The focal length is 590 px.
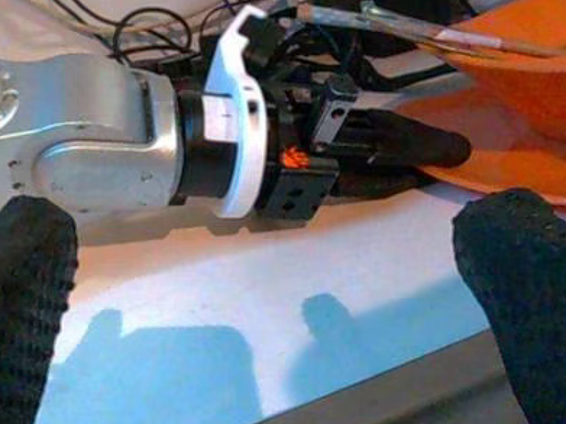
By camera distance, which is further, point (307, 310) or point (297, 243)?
point (297, 243)

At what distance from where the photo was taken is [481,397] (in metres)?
0.170

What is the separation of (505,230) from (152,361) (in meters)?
0.156

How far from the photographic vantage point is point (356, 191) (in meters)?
0.283

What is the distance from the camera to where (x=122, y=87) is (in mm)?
223

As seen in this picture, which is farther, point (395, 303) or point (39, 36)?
point (39, 36)

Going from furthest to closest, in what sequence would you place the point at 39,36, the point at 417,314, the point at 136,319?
1. the point at 39,36
2. the point at 136,319
3. the point at 417,314

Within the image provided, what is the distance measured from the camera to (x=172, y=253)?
28.7 cm

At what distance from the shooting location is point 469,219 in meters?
0.101

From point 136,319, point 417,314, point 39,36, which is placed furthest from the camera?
point 39,36

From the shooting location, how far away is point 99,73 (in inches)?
8.67

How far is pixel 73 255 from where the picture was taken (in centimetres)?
10.2

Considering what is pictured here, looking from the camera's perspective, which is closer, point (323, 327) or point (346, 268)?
point (323, 327)

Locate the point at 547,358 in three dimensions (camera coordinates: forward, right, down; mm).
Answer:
(81, 35, 19)

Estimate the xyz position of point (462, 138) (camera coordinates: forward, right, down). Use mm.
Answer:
(295, 90, -38)

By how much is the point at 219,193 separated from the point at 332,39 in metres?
0.335

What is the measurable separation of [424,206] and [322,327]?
0.318 ft

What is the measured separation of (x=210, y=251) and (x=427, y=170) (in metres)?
0.113

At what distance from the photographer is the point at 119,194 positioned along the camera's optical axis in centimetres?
23.1

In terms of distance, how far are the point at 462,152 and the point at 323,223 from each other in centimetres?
7.8

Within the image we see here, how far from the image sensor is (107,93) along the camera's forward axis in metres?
0.217

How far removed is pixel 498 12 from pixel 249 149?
22.3 cm

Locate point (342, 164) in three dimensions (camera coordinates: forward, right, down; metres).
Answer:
(0.269, 0.027, -0.023)
